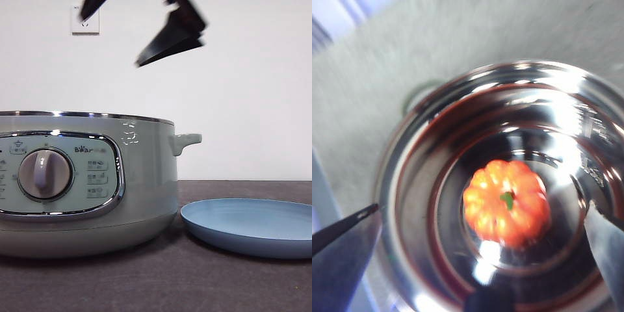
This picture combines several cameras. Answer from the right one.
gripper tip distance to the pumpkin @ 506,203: 11.6 cm
